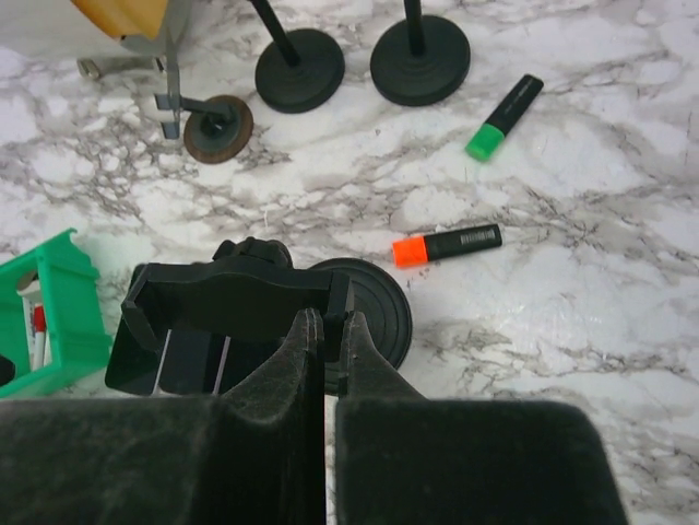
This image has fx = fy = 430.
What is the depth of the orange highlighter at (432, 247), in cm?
41.4
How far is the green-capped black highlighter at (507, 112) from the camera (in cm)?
45.6
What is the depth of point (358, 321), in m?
0.130
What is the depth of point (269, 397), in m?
0.076
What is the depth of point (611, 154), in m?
0.417
